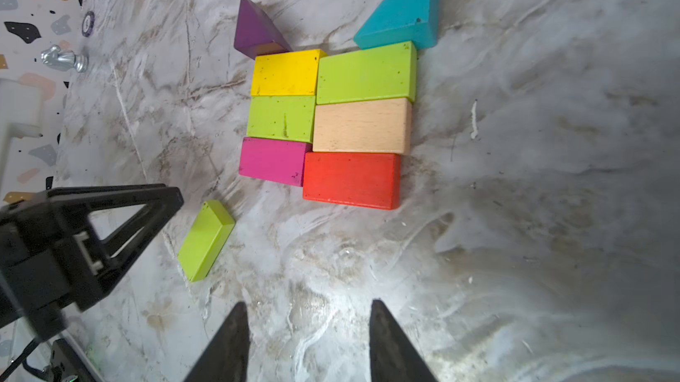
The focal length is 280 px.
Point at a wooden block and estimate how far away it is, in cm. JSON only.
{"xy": [361, 126], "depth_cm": 16.7}
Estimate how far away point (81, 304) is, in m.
0.170
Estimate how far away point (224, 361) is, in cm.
6.9
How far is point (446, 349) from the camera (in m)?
0.145
